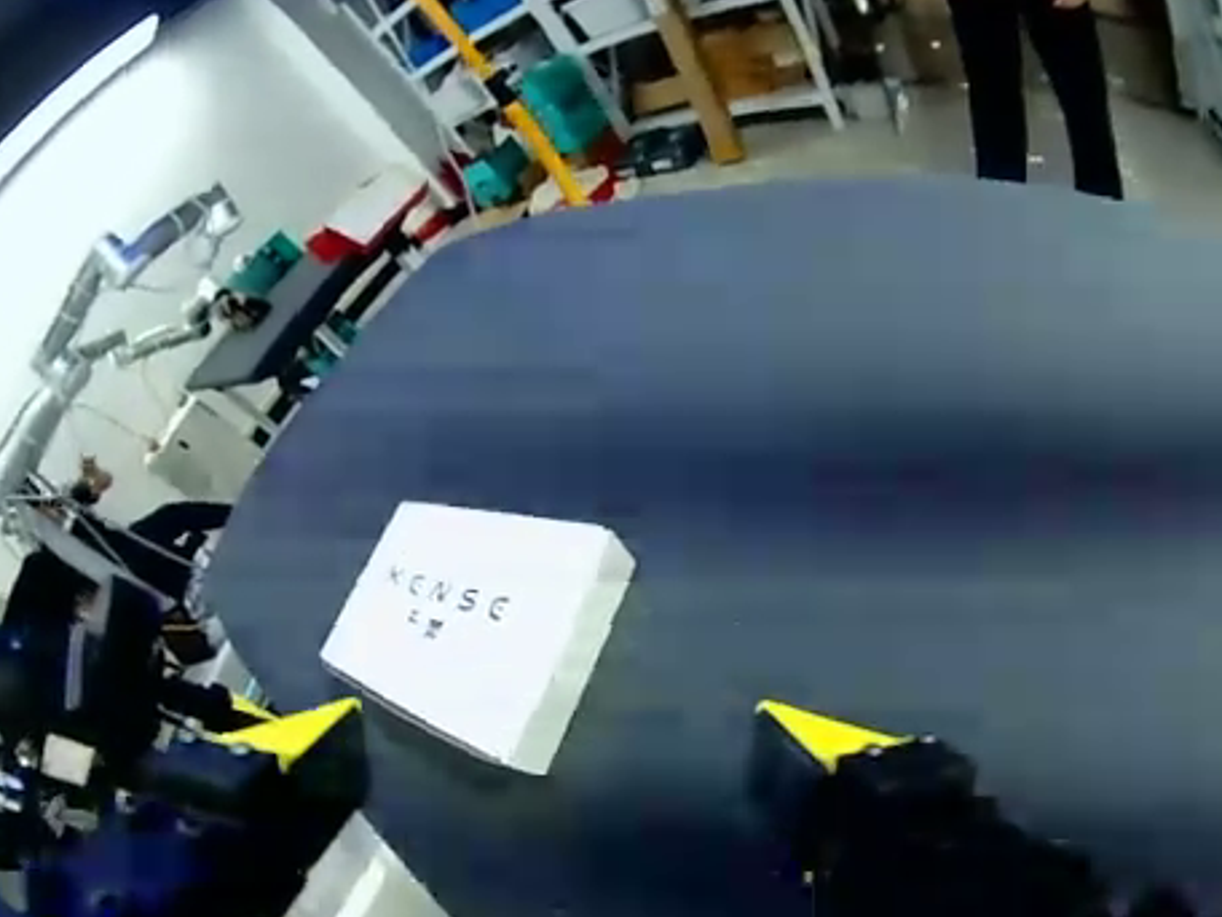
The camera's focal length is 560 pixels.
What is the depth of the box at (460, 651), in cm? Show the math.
Actual size ≈ 14.9 cm
Opposite edges: (426, 728), (522, 516)
Apparent size = √((522 - 426)² + (728 - 516)²) = 233 px
Depth = focal length × actual size / apparent size = 560 × 14.9 / 233 = 35.8 cm
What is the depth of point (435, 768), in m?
0.337
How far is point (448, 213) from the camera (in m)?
3.388
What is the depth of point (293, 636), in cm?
50.7
